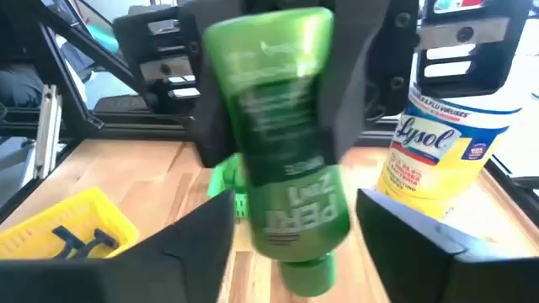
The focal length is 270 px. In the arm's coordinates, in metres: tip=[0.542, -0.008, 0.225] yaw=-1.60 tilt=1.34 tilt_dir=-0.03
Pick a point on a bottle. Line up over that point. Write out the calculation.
Bottle: at (282, 143)
Spot straight below the gripper: (301, 197)
Gap right in the picture ≈ -0.008 m
Gap up in the picture ≈ -0.006 m (as if seen from straight overhead; perspective puts the point's pixel above the landing spot)
Picture right, in the arm's axes = (cos(yaw), sin(yaw)) = (cos(-1.60), sin(-1.60)) = (-0.029, -1.000)
Picture up, in the arm's axes = (-sin(yaw), cos(yaw)) = (1.000, -0.029)
Move = gap right × picture right + gap up × picture up = -0.008 × (-0.029, -1.000) + (-0.006) × (1.000, -0.029) = (-0.006, 0.008) m
Goal = tip + move = (0.542, -0.008) + (-0.006, 0.008) = (0.536, 0.000) m
Distance to move = √((-0.006)² + 0.008²) = 0.010 m
Lined up to begin with (within 0.02 m)? 0.010 < 0.02, so yes
